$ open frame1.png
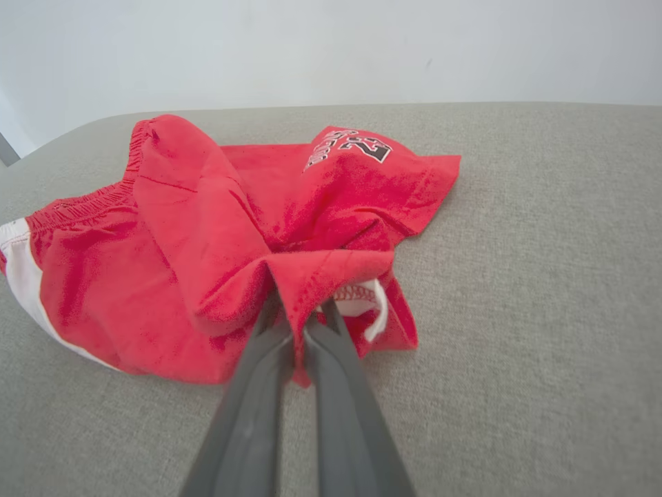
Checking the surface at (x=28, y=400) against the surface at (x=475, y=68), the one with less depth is the surface at (x=28, y=400).
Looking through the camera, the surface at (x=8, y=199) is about 37.6 cm away.
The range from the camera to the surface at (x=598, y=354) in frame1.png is 14.6 cm.
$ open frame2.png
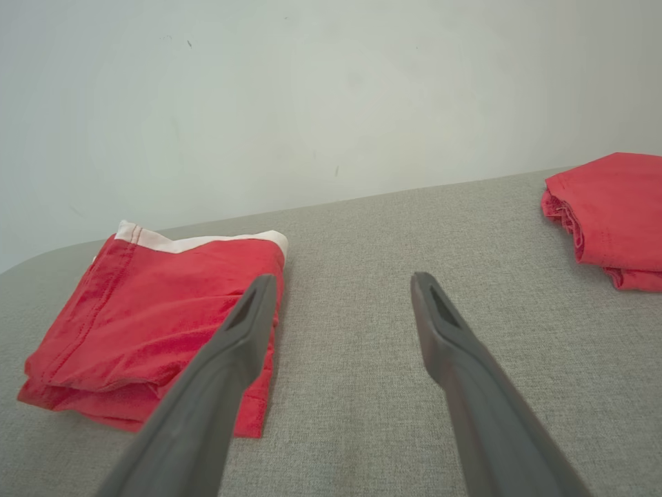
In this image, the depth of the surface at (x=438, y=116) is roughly 57.1 cm.
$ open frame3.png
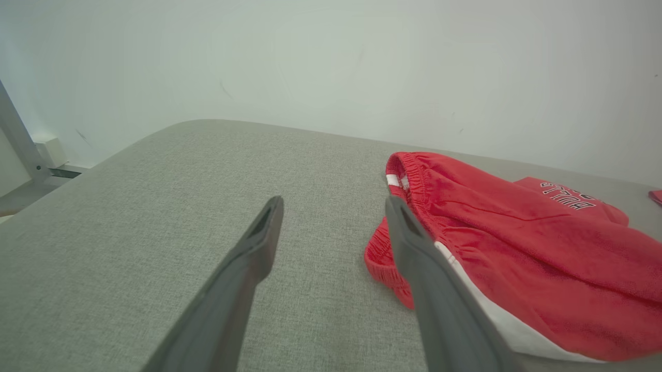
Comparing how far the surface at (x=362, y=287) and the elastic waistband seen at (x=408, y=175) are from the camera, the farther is the elastic waistband seen at (x=408, y=175).
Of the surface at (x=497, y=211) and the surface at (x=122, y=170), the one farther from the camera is the surface at (x=122, y=170).
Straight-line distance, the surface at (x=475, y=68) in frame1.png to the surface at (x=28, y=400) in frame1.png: 60.5 cm.
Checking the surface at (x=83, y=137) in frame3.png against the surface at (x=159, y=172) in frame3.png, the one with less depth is the surface at (x=159, y=172) in frame3.png.
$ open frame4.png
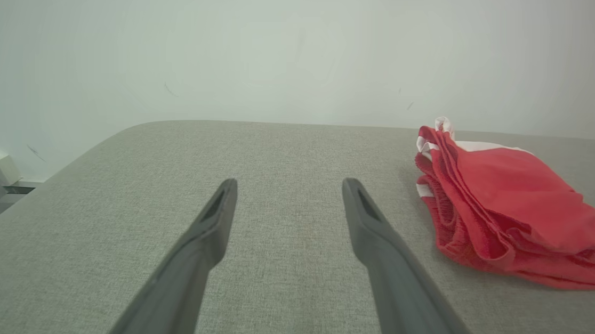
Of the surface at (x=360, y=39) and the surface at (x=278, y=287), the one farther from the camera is the surface at (x=360, y=39).
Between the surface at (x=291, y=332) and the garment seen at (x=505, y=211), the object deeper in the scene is the garment seen at (x=505, y=211).
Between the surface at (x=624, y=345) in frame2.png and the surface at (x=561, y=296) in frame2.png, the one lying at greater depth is the surface at (x=561, y=296) in frame2.png.
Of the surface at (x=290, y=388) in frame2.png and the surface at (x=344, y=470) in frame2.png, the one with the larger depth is the surface at (x=290, y=388) in frame2.png.
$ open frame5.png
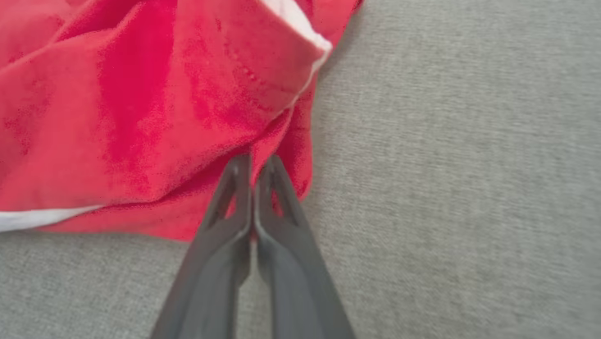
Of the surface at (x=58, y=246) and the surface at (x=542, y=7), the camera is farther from the surface at (x=542, y=7).
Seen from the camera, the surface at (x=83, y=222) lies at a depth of 14.0 cm.
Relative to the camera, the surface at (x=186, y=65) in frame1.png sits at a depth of 63.4 cm.
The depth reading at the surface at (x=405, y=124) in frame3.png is 61.3 cm.
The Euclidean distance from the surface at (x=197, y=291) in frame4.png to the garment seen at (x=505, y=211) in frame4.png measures 24.3 cm.
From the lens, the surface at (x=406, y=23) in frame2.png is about 52.1 cm away.
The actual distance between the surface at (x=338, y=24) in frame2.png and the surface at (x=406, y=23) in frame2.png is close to 10.3 cm.
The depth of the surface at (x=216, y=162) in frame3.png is 32.4 cm.
